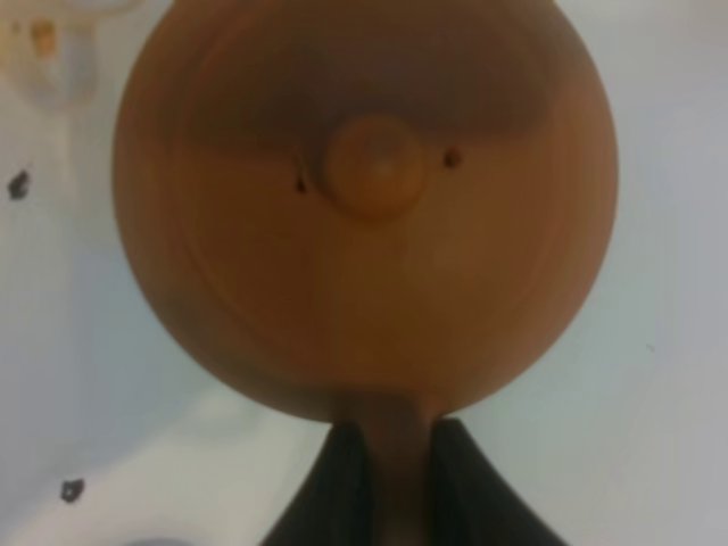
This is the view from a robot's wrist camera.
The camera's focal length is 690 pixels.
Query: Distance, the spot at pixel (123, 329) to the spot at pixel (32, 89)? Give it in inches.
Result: 2.9 inches.
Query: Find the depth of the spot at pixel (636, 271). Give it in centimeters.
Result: 30.9 centimeters.
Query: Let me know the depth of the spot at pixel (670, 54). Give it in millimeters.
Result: 275 millimeters.
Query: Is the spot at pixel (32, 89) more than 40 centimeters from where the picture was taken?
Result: No.
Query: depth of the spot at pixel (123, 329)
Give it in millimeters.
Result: 210 millimeters.
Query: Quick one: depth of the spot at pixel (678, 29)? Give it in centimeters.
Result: 27.3 centimeters.
